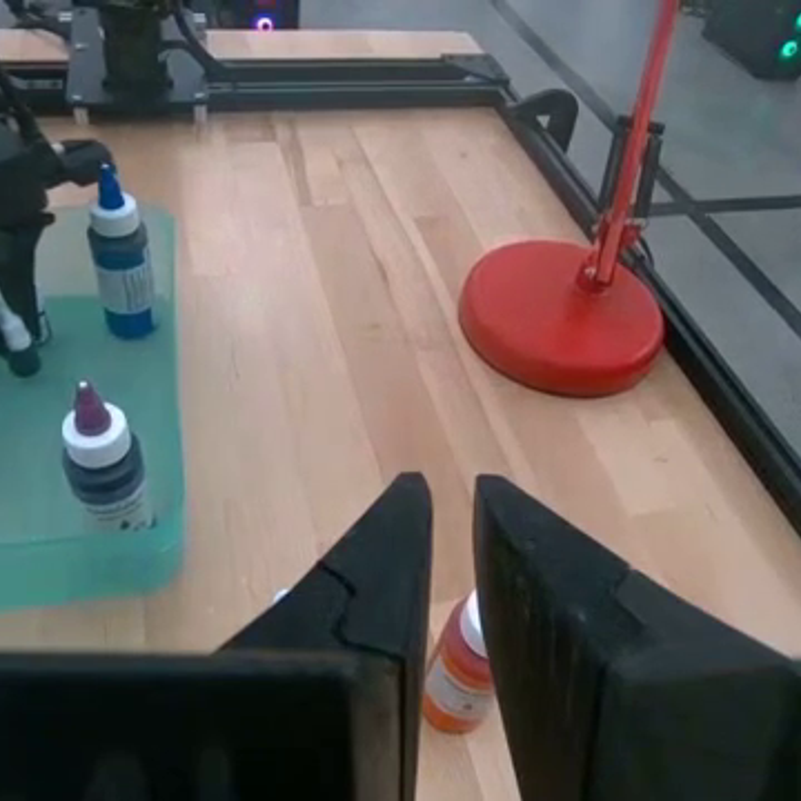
> Is the blue bottle at x=119, y=230's width under 2 in? True or false?
True.
> Compute the depth of the blue bottle at x=119, y=230 in camera coordinates. Use inches.
16.6
